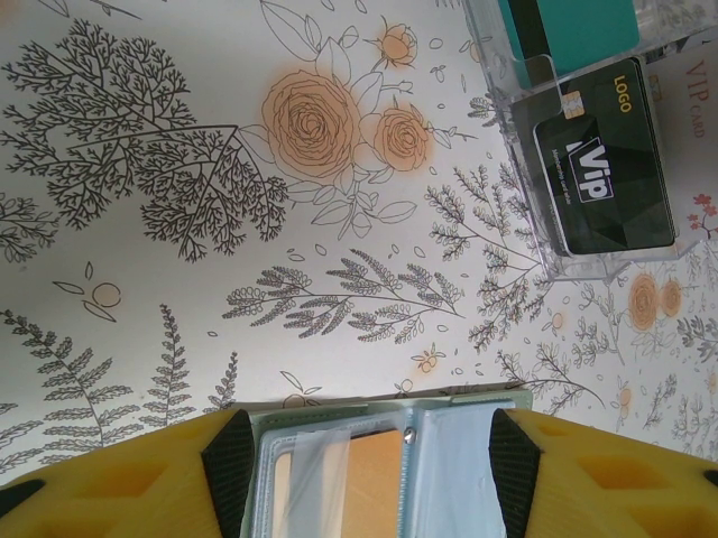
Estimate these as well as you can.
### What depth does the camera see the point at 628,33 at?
The point at 628,33 sits about 0.183 m away.

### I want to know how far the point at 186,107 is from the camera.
It's roughly 0.139 m from the lens.

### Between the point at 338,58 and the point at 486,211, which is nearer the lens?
The point at 338,58 is nearer.

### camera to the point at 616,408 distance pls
It's about 0.281 m away.

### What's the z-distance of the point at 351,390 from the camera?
0.175 m from the camera.

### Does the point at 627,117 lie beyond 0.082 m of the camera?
Yes.

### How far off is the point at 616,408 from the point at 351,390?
0.204 m or so.

